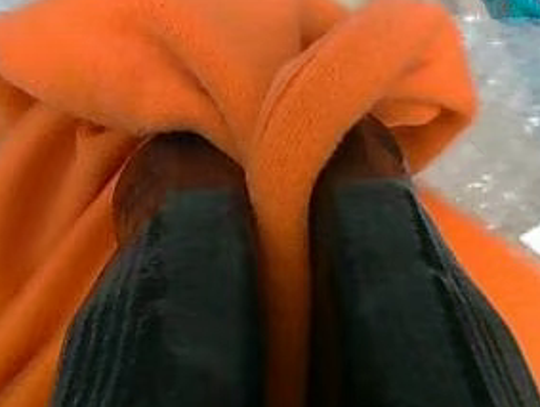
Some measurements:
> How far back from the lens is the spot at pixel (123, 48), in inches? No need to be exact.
4 in
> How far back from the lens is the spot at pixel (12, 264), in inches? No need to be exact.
4 in
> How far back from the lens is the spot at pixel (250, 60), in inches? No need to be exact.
3 in
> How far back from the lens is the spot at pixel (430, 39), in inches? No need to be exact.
4 in
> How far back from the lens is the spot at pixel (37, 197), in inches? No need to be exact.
4 in
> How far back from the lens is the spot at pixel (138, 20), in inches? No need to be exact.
4 in
